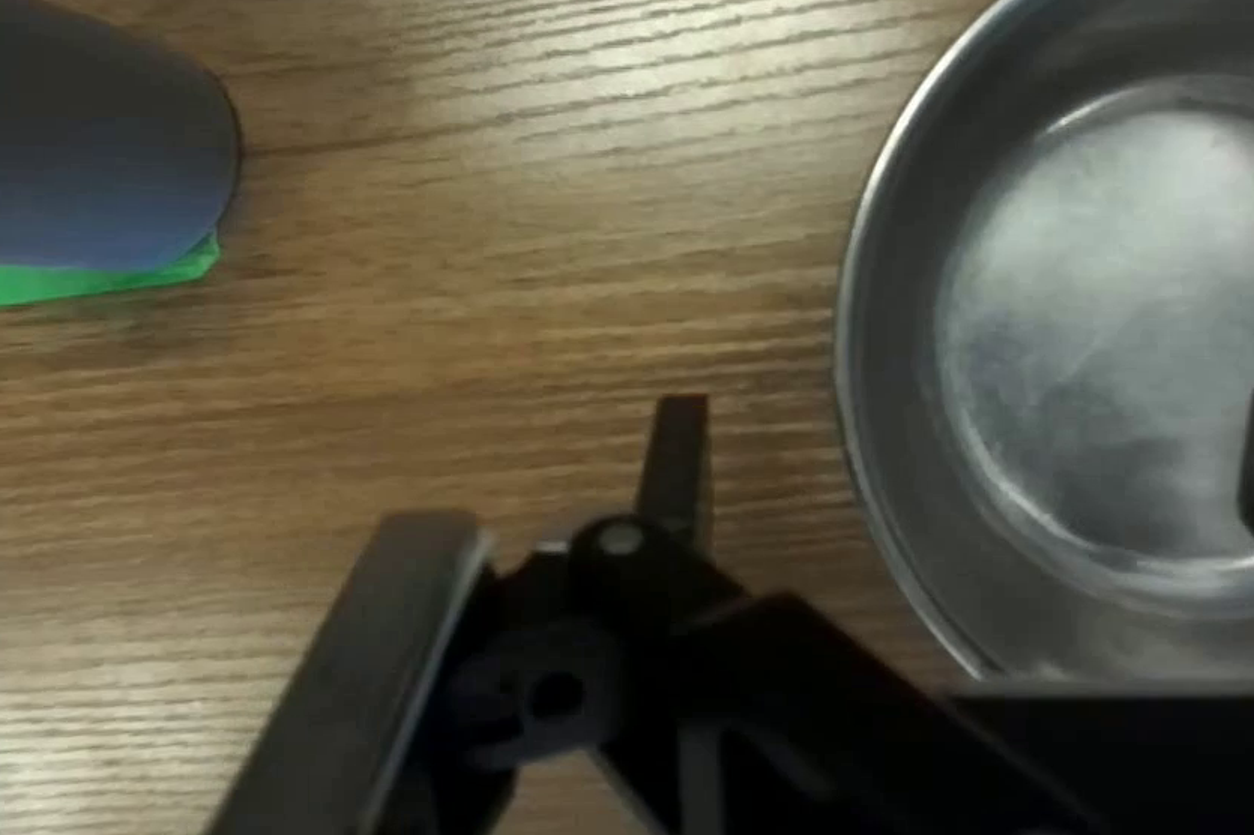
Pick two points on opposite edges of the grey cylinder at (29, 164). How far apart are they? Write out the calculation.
Real size: about 4.2 cm
Opposite edges: (26, 266), (36, 1)
Size in the image = sqrt((36 - 26)^2 + (266 - 1)^2) = 265 px
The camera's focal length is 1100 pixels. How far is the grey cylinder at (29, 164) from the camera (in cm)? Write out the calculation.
Distance from the camera = focal length * real size / size in the image = 1100 * 4.2 / 265 = 17.4 cm
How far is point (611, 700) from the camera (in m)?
0.115
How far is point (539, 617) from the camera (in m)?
0.113
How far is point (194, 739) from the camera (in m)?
0.214
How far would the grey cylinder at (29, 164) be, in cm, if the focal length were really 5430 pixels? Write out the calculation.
Distance from the camera = focal length * real size / size in the image = 5430 * 4.2 / 265 = 86.1 cm
